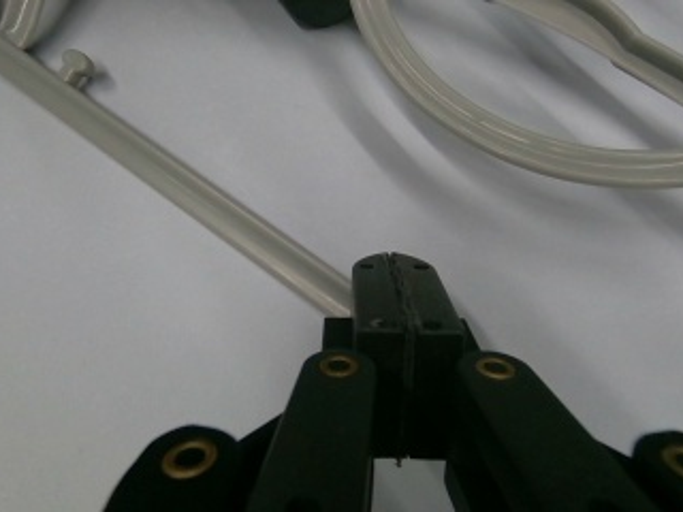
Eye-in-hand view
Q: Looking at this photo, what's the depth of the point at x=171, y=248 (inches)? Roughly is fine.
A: 5
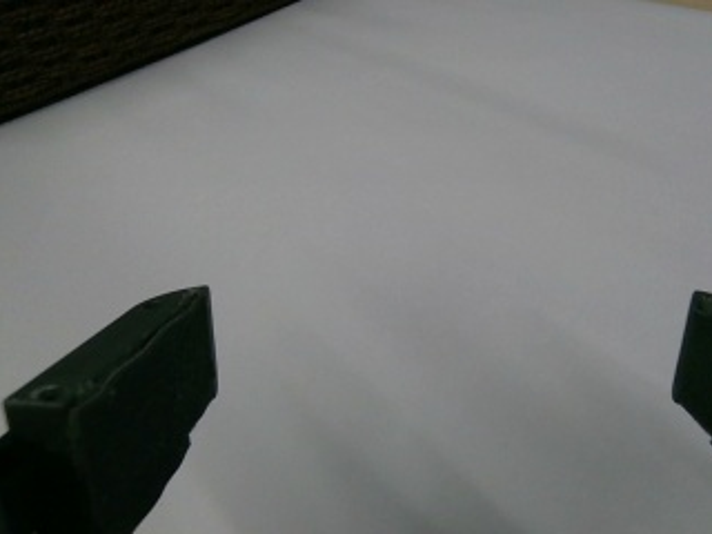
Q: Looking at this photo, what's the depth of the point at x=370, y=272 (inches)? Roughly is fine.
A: 8
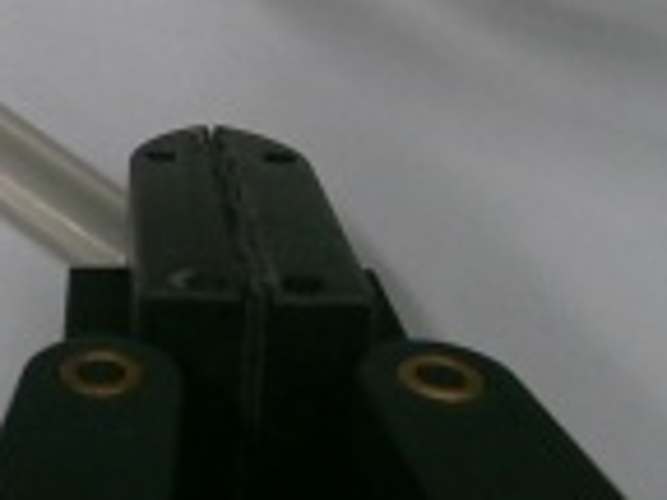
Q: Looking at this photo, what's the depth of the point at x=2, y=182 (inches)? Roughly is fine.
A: 5
